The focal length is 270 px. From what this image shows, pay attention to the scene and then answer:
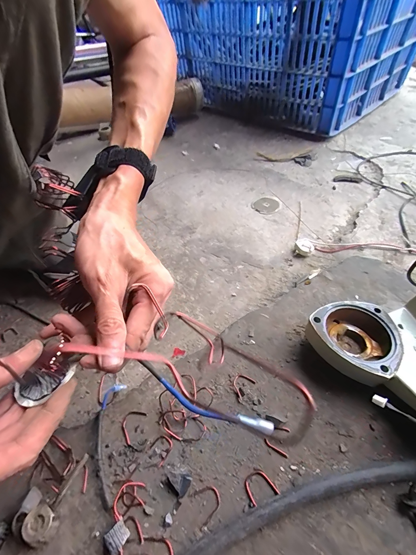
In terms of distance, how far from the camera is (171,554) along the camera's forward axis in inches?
7.76

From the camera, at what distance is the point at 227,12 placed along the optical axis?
66.8 cm

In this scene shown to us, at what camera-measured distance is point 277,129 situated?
0.744 m

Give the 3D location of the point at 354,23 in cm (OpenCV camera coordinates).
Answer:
(28.4, -49.2, 52.3)

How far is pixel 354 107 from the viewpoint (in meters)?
0.710

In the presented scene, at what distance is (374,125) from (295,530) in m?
0.860

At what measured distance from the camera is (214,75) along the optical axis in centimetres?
81.2

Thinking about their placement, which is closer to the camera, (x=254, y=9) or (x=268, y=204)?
(x=268, y=204)

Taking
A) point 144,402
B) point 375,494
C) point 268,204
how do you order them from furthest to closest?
point 268,204 > point 144,402 > point 375,494

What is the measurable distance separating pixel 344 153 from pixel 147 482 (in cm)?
71.8

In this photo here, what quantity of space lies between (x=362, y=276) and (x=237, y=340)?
0.182 m

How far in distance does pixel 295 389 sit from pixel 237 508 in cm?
10.7

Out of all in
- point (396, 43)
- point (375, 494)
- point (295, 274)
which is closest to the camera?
point (375, 494)

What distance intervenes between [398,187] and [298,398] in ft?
1.584

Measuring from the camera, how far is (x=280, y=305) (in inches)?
12.82

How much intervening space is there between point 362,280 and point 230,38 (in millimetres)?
741

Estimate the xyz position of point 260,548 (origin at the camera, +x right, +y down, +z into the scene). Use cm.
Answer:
(3.8, 19.6, 19.5)

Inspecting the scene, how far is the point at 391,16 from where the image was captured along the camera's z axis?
592 millimetres

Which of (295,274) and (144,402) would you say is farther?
(295,274)

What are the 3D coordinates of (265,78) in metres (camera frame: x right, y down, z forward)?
(0.152, -0.520, 0.705)

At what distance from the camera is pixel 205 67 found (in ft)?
2.668

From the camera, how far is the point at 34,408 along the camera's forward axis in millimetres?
186

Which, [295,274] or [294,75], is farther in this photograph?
[294,75]
